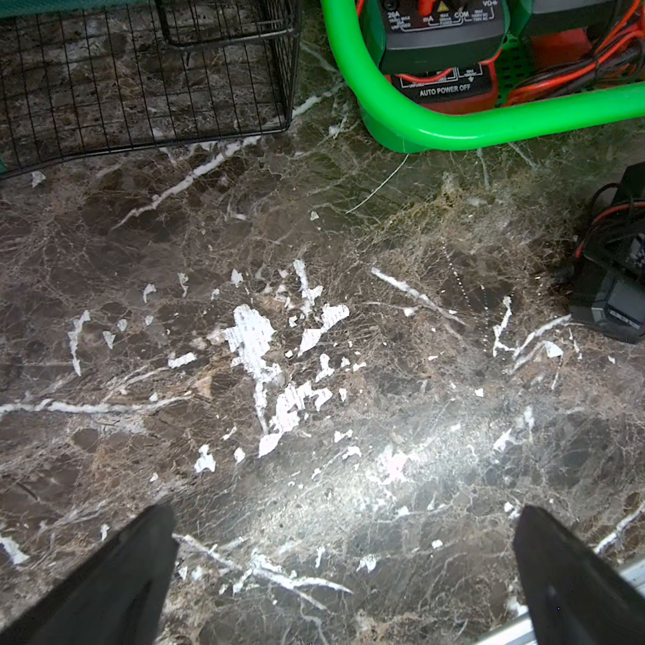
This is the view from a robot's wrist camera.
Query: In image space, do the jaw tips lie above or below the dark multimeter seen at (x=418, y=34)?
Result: In the image, the jaw tips are below the dark multimeter seen at (x=418, y=34).
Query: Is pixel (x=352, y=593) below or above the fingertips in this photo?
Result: In the photo, pixel (x=352, y=593) is below the fingertips.
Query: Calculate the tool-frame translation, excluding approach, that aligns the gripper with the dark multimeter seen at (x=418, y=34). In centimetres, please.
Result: Go 4.0cm to the right and 12.9cm up.
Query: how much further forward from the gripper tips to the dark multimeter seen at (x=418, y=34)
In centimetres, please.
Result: The dark multimeter seen at (x=418, y=34) is 17.3cm ahead.
